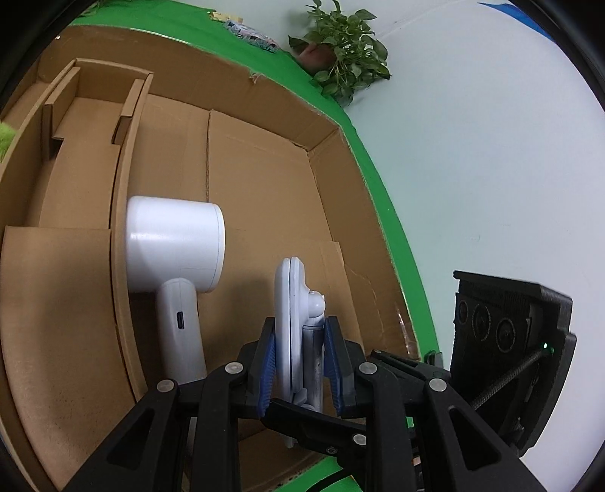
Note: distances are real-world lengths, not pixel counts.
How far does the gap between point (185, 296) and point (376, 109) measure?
85.6 centimetres

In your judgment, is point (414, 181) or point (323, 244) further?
point (414, 181)

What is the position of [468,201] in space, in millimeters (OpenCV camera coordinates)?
(438, -160, 488)

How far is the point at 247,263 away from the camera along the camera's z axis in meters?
0.194

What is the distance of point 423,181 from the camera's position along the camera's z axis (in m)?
0.578

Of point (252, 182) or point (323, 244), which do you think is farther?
point (323, 244)

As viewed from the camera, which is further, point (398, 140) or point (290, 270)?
point (398, 140)

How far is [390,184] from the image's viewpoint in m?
0.652

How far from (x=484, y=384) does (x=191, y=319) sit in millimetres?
165

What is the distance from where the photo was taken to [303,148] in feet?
1.091

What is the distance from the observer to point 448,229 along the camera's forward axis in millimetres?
531

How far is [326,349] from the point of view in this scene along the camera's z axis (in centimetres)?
10.6

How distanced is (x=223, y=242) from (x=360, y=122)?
815 millimetres

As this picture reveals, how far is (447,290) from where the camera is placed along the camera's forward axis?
532 millimetres

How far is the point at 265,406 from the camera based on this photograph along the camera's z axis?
6.8 cm

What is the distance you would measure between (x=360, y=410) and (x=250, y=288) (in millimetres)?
140

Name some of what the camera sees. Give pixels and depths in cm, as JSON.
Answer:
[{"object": "white handheld fan", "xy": [172, 265], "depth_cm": 10.2}, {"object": "cardboard box", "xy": [265, 182], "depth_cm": 24.5}, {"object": "cardboard divider", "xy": [121, 227], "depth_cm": 7.8}]

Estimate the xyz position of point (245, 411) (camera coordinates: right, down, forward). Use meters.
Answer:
(-0.019, 0.049, 0.063)
